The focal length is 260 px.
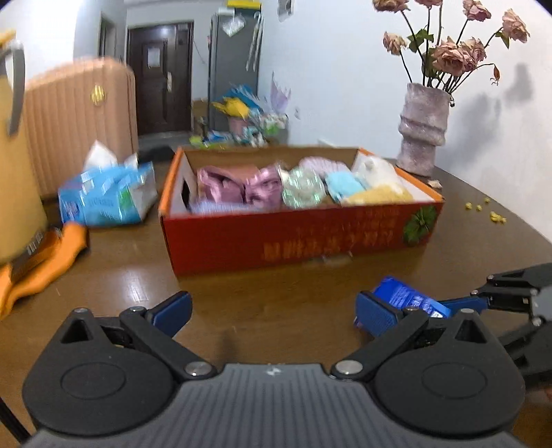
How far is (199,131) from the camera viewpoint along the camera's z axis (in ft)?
12.149

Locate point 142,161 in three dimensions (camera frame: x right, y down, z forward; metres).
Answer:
(-0.573, -0.298, 0.978)

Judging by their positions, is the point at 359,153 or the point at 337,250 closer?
the point at 337,250

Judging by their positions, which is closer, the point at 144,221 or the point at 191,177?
the point at 144,221

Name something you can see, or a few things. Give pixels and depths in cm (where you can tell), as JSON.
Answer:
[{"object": "blue tissue bag", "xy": [107, 196], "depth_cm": 28.2}, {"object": "blue pack", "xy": [407, 296], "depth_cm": 19.0}, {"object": "orange cloth", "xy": [41, 265]}, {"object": "table", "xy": [242, 303], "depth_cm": 21.8}]

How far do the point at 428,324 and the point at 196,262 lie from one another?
19.9 centimetres

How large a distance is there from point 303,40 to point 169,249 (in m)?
1.896

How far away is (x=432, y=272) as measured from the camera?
0.876 ft

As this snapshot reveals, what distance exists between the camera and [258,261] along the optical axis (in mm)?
249

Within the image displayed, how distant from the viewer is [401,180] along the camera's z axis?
0.355 meters

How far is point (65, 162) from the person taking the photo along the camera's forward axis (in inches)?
12.70

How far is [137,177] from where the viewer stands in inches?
11.96

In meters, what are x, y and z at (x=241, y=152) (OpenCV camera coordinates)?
(-0.056, -0.128, 0.408)

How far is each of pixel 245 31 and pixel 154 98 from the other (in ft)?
7.362

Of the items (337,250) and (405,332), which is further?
(337,250)

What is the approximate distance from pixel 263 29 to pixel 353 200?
2848 millimetres

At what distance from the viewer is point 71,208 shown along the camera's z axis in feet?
0.883

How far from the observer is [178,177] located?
0.942ft
